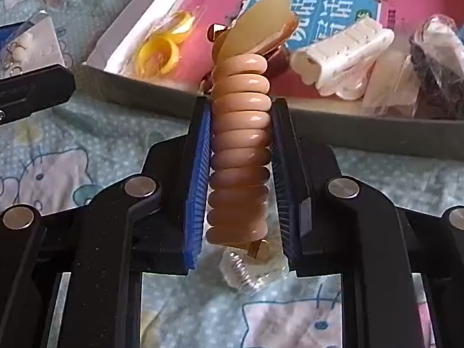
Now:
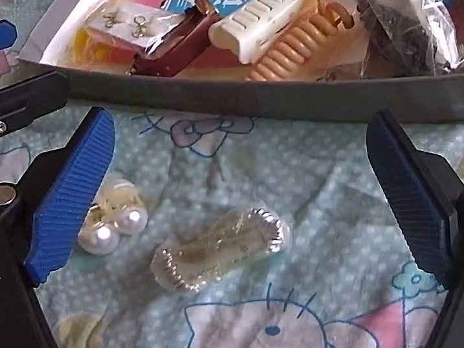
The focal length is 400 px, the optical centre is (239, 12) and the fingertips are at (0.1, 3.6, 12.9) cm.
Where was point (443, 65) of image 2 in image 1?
out of view
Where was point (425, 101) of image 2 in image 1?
[457, 141]
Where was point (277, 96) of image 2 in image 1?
[336, 126]
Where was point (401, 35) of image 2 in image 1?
[448, 86]
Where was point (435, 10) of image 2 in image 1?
out of view
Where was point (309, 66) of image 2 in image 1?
[364, 102]
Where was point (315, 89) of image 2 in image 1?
[369, 123]
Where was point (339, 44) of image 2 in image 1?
[392, 86]
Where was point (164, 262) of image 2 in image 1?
[233, 263]
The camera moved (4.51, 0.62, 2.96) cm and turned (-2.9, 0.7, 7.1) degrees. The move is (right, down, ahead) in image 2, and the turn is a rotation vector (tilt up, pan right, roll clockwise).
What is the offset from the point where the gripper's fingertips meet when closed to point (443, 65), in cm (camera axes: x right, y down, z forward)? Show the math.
In image 1: out of view, so can't triangulate
Estimated depth ≈ 16.3 cm
Right of the camera ≈ 9.2 cm
Down from the camera ≈ 2.4 cm
From the fingertips = (right, down, depth) - fingertips = (9.2, 2.4, 16.3) - (0.1, 3.6, 12.9) = (9.1, -1.2, 3.4) cm
Is that point where the fingertips would close? no
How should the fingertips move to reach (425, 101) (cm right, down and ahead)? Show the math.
In image 1: (457, 141)
Lens distortion: too large to triangulate
Estimated depth ≈ 16.9 cm
Right of the camera ≈ 8.7 cm
Down from the camera ≈ 4.2 cm
From the fingertips = (right, down, depth) - fingertips = (8.7, 4.2, 16.9) - (0.1, 3.6, 12.9) = (8.6, 0.6, 4.0) cm
Is that point where the fingertips would close? no
